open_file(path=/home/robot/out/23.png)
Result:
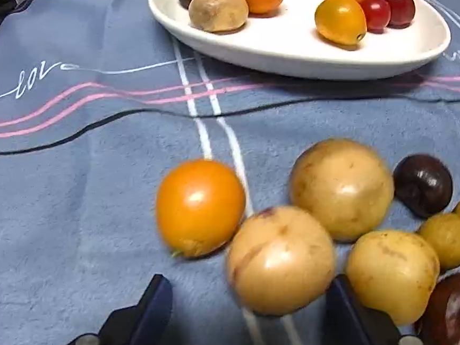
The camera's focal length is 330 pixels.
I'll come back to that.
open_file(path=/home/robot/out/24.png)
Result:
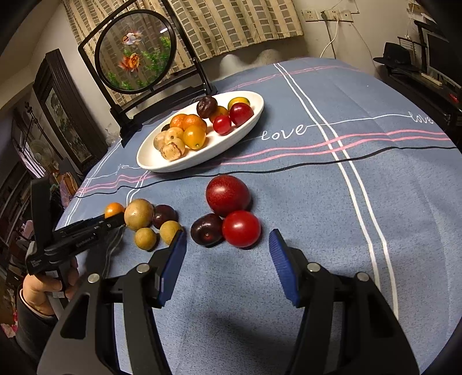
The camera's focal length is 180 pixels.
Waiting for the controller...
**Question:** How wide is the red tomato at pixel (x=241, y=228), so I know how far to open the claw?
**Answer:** 3.1cm

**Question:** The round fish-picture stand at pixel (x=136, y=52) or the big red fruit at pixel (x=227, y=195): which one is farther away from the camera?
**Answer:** the round fish-picture stand

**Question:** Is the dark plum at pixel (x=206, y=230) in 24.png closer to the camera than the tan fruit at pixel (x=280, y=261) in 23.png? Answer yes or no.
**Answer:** no

